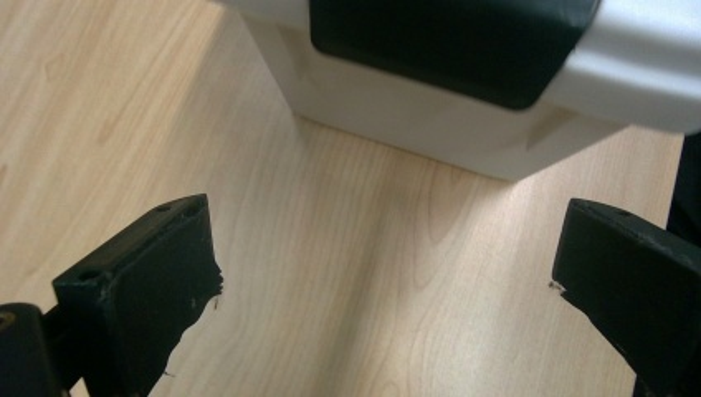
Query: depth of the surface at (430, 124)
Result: 0.173m
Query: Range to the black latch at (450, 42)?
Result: 0.092m
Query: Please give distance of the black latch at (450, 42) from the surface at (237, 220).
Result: 0.171m
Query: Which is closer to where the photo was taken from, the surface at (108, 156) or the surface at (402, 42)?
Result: The surface at (402, 42)
